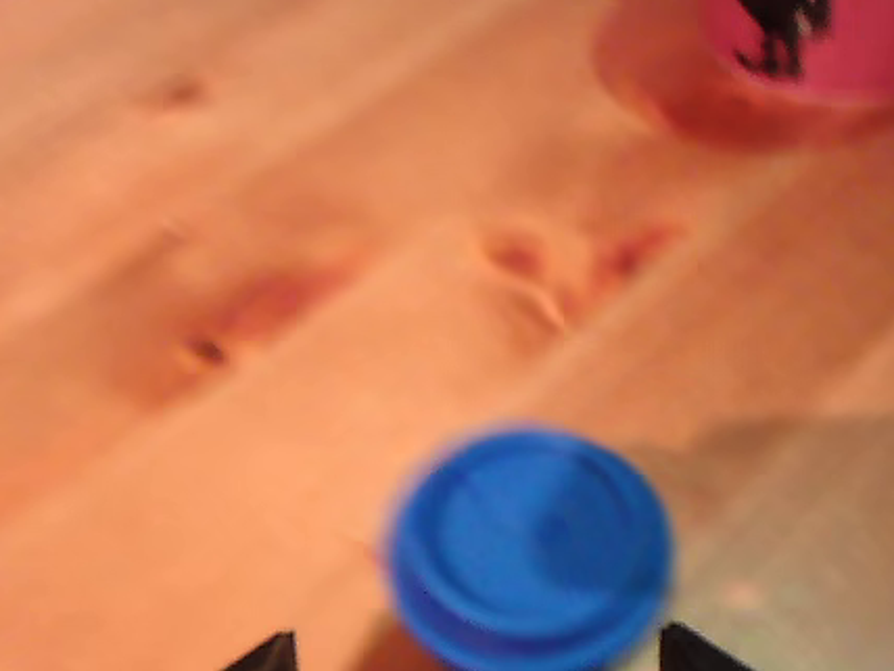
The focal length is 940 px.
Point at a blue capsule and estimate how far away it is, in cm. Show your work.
Position in the image: (531, 552)
Endpoints: (435, 466), (629, 655)
Apparent size = √((629 − 435)² + (655 − 466)²) = 271 px
Physical size ≈ 3.4 cm
Depth = focal length × physical size ÷ apparent size = 940 × 3.4 ÷ 271 = 11.8 cm
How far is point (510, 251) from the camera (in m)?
0.209
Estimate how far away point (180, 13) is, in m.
0.280
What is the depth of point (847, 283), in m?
0.195
